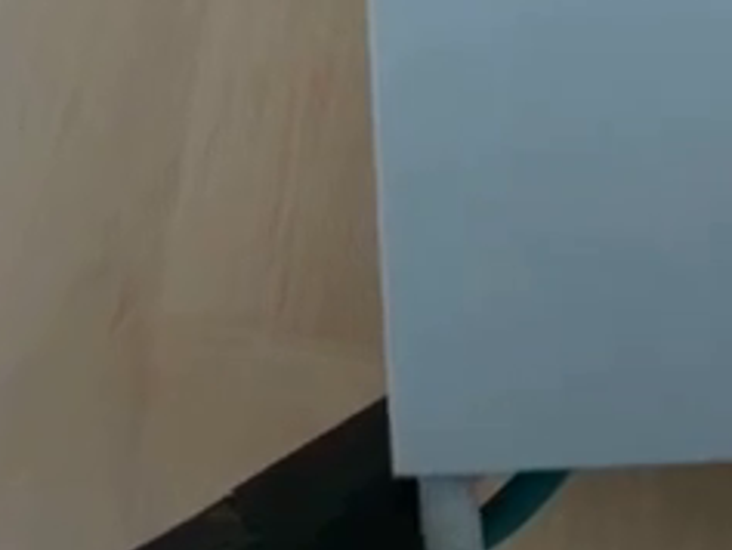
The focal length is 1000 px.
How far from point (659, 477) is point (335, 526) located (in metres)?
0.065

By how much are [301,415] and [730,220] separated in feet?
0.255

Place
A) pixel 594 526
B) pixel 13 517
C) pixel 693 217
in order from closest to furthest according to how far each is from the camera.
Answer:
pixel 693 217, pixel 594 526, pixel 13 517

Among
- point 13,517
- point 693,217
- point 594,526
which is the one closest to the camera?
point 693,217

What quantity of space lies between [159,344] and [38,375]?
0.055 feet

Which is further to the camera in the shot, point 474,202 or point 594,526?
point 594,526

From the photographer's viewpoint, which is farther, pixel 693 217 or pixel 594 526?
pixel 594 526

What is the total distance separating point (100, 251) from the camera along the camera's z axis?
143 millimetres

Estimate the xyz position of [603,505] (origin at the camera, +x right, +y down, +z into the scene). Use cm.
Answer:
(3.0, 2.9, 12.4)

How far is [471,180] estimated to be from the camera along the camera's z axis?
0.241 feet

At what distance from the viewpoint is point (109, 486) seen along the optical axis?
0.467 feet

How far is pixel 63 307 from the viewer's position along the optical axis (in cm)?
14.4

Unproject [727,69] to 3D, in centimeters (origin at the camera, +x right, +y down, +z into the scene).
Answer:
(2.6, -1.5, 6.8)

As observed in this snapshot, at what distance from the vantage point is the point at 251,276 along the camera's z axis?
0.137 meters

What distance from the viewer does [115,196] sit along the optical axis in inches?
5.59

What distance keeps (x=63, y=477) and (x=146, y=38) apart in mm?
58

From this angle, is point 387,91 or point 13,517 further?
point 13,517

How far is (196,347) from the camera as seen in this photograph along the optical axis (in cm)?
13.9

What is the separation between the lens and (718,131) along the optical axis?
0.068 m

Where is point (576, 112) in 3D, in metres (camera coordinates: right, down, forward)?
(0.015, -0.012, 0.071)

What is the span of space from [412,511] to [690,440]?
23mm

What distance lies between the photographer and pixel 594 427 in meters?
0.072
